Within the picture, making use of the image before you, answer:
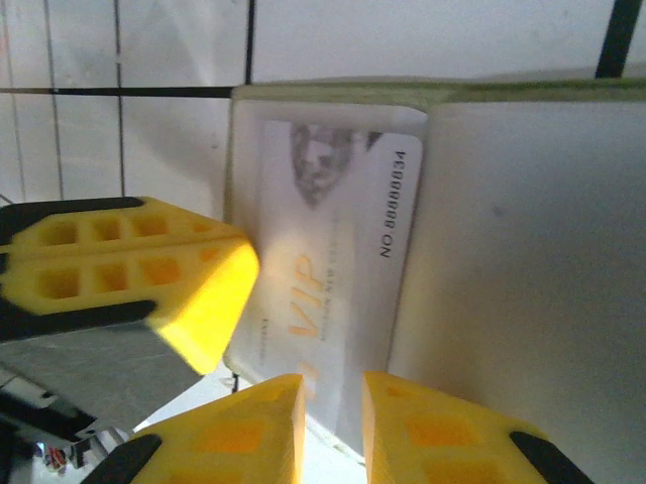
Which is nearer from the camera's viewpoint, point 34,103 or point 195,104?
point 195,104

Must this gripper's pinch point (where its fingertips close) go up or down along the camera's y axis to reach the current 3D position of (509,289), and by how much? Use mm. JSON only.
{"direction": "up", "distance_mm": 26}

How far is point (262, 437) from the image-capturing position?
0.064 m

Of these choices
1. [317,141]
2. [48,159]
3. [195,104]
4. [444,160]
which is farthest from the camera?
[48,159]

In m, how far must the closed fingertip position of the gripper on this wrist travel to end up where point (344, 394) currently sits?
0.022

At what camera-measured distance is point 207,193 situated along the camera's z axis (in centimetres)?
15.4

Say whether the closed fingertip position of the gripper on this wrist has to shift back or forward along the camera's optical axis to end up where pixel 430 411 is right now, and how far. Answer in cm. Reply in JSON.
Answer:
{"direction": "back", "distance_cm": 2.3}

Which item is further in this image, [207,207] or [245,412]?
[207,207]

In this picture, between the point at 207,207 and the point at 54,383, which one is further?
the point at 207,207

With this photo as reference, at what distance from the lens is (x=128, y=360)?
100 millimetres

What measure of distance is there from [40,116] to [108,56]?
0.408 ft

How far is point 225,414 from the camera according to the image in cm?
7.1

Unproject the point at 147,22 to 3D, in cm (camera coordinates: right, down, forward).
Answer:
(-7.4, -9.4, 16.6)

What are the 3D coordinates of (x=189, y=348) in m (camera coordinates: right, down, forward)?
(-0.036, 0.027, 0.106)

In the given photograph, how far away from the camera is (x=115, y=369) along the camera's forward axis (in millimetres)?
100

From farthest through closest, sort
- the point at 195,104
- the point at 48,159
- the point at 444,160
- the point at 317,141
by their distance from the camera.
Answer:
the point at 48,159, the point at 195,104, the point at 317,141, the point at 444,160

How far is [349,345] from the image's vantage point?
4.30 inches

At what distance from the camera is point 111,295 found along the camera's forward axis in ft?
0.320

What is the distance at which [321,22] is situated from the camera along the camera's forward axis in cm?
10.8

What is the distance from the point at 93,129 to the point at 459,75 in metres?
0.209

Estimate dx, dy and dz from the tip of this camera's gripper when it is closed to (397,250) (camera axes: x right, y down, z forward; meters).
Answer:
(0.015, -0.033, 0.001)

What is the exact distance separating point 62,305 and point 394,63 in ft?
0.320

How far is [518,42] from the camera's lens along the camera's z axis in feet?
0.252

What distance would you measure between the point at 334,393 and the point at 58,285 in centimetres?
8.0

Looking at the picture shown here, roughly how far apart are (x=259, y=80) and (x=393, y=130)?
53mm

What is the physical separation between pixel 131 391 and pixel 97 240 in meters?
0.044

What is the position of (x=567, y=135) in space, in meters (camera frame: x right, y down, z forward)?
(0.044, -0.020, 0.071)
